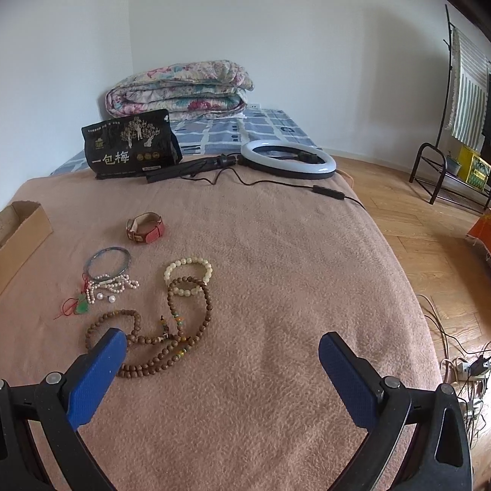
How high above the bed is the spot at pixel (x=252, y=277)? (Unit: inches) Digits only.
0

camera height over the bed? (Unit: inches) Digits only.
9

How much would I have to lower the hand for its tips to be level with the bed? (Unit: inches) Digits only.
4

